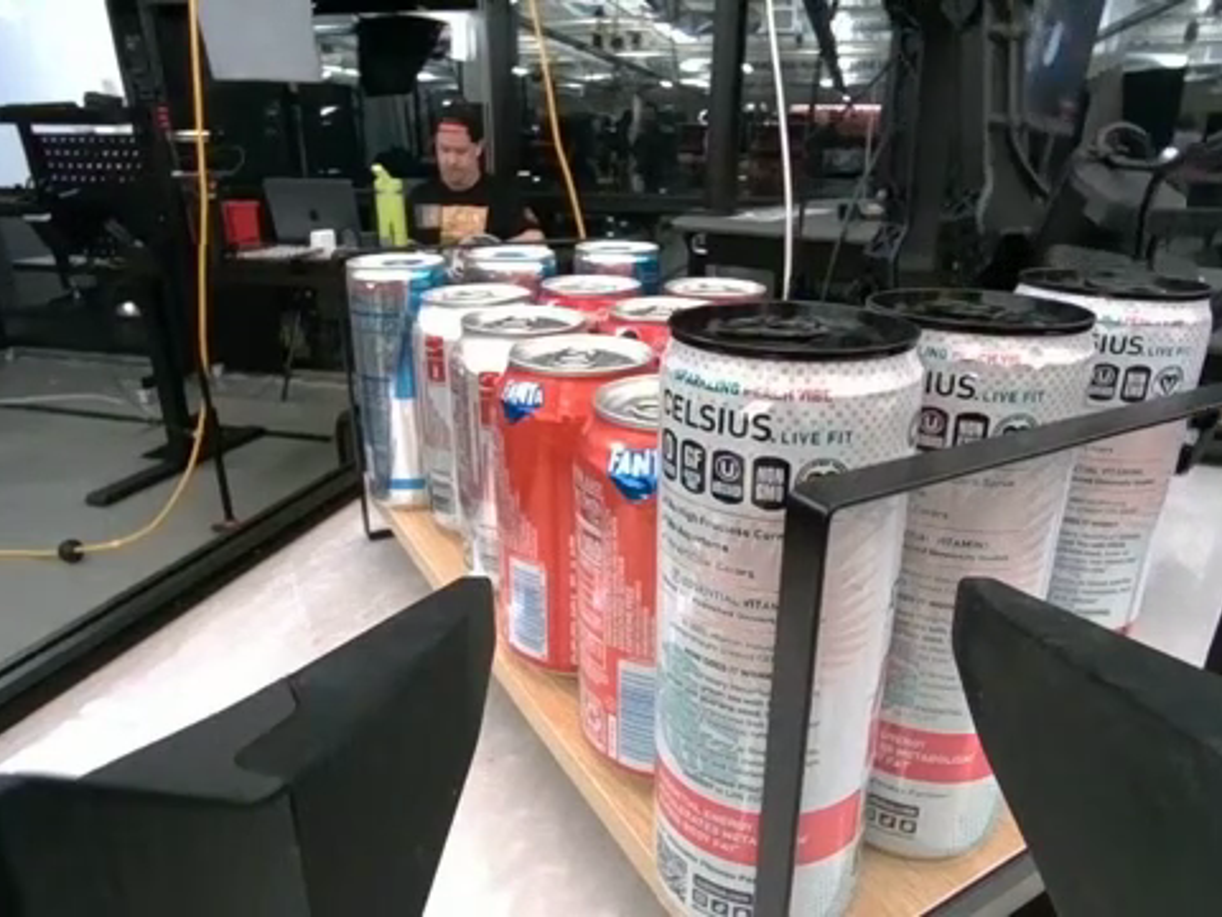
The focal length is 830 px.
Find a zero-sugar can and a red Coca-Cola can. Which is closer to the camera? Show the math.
Zero-sugar can: pixel (617, 462), depth ≈ 22.9 cm
Red Coca-Cola can: pixel (561, 368), depth ≈ 28.1 cm
Compare the depths: 22.9 < 28.1
Closer to the camera: zero-sugar can
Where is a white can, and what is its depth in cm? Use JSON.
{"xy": [1154, 327], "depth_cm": 23.1}
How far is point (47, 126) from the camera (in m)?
1.944
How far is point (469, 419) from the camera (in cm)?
33.8
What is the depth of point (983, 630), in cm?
9.7
